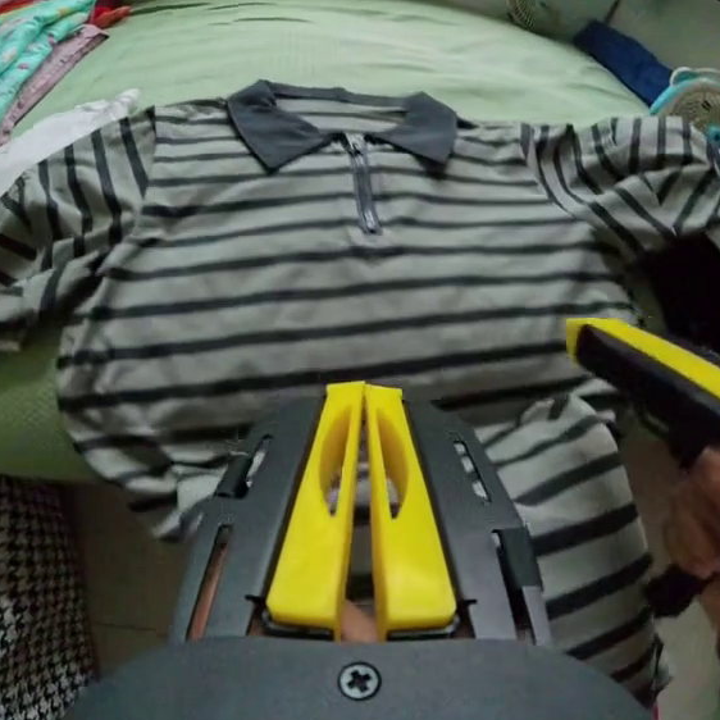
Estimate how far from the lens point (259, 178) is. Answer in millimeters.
327 mm
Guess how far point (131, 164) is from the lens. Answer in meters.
0.312 m
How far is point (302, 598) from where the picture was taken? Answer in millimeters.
58 mm
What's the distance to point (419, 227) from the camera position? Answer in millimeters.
331 mm
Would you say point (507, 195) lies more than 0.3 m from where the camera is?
yes
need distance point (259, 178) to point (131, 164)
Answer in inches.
5.8 in
